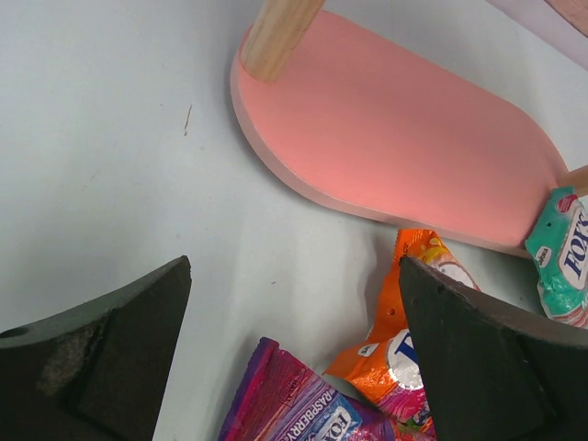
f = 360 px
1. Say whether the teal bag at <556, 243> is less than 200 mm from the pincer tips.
no
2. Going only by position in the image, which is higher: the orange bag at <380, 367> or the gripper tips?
In the image, the gripper tips appear higher than the orange bag at <380, 367>.
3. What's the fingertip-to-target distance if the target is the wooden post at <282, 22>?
Looks like 0.143 m.
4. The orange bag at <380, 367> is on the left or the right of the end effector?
Right for the orange bag at <380, 367>.
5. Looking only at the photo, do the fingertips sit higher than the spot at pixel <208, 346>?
Yes.
